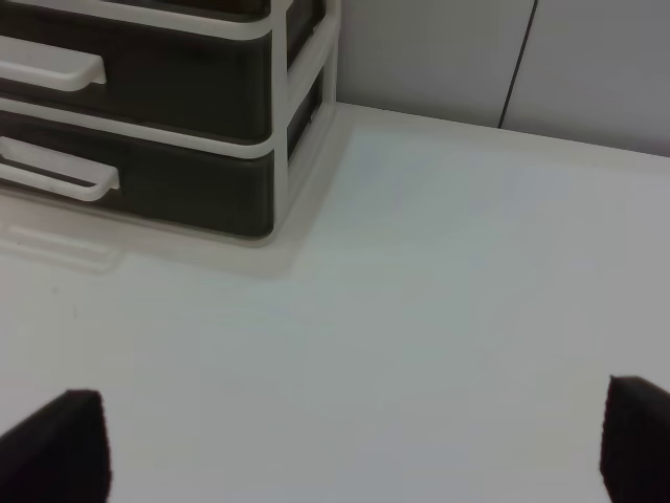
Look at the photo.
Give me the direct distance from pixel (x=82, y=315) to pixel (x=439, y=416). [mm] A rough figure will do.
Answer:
257 mm.
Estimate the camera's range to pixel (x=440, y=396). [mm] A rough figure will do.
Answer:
432 mm.
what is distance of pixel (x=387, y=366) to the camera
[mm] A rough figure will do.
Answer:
445 mm.
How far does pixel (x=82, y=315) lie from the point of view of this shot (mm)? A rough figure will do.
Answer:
455 mm.
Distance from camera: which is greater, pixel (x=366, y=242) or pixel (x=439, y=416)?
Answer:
Pixel (x=366, y=242).
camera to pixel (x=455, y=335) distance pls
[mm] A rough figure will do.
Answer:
468 mm.
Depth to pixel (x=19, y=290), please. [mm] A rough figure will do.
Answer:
466 mm.
